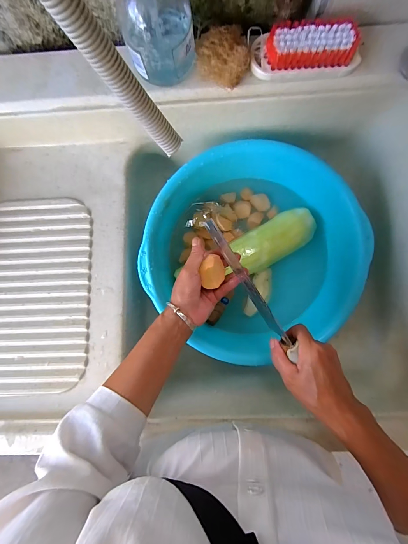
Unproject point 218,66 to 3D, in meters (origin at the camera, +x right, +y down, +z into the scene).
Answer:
(0.019, -0.263, 0.356)

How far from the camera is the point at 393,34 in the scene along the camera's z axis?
389mm

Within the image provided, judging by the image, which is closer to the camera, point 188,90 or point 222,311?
point 188,90

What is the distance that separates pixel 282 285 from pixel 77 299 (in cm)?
37.3

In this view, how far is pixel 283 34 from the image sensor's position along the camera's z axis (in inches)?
13.61

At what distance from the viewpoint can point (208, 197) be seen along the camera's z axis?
0.546 m

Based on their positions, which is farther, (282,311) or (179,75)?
(282,311)

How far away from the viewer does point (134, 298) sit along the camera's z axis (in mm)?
490

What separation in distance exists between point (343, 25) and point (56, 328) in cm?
57.6

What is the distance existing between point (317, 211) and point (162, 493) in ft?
1.611

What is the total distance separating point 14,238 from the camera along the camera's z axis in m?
0.470

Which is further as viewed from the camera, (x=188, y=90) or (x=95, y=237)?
(x=95, y=237)

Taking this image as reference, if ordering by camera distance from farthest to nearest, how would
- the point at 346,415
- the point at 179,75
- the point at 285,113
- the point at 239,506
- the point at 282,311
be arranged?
1. the point at 282,311
2. the point at 285,113
3. the point at 179,75
4. the point at 346,415
5. the point at 239,506

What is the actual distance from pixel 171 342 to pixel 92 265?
0.659 feet

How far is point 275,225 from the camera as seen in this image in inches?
20.30

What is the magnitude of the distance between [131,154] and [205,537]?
50.6 cm

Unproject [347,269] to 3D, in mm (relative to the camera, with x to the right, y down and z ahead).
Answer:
(246, -5, 475)

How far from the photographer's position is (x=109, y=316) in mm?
444

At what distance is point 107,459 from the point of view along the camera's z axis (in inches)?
11.35

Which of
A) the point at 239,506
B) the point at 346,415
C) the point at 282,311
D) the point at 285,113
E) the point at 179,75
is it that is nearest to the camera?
the point at 239,506

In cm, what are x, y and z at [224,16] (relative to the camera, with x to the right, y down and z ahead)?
(2.8, -34.1, 37.1)

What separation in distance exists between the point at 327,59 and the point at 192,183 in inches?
10.21

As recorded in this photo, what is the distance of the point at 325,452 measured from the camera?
1.227ft
